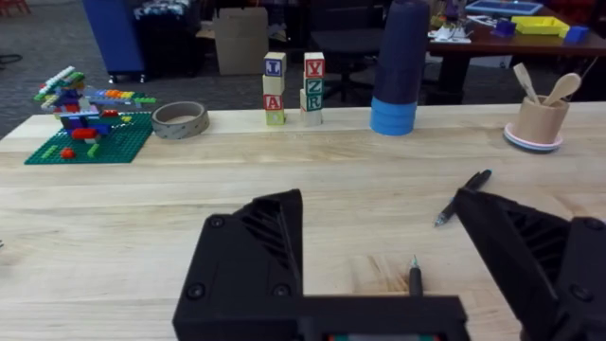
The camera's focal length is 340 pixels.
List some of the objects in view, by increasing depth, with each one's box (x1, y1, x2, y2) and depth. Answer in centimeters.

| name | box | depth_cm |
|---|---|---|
| black pen | [408, 256, 423, 296] | 33.0 |
| wooden spoon | [543, 73, 581, 106] | 46.1 |
| black pen | [435, 170, 491, 227] | 46.3 |
| wooden cup | [512, 97, 569, 144] | 51.1 |
| wooden spoon | [513, 63, 541, 105] | 51.8 |
| round coaster | [504, 123, 563, 153] | 52.3 |
| wooden letter block | [304, 52, 325, 78] | 53.7 |
| colorful lego model | [262, 52, 286, 125] | 54.2 |
| wooden letter block | [264, 52, 286, 77] | 54.2 |
| colorful lego model | [26, 66, 156, 165] | 55.5 |
| wooden letter block | [305, 78, 324, 96] | 56.1 |
| colorful lego model | [300, 52, 326, 126] | 56.8 |
| wooden letter block | [262, 75, 285, 95] | 56.9 |
| wooden letter block | [263, 95, 283, 111] | 58.8 |
| green lego baseplate | [25, 112, 152, 165] | 59.5 |
| wooden letter block | [266, 110, 285, 125] | 60.5 |
| tape roll | [152, 101, 209, 139] | 62.4 |
| yellow plastic tray | [511, 16, 569, 36] | 147.4 |
| black office chair | [311, 0, 383, 106] | 231.6 |
| cardboard box | [213, 8, 269, 75] | 306.0 |

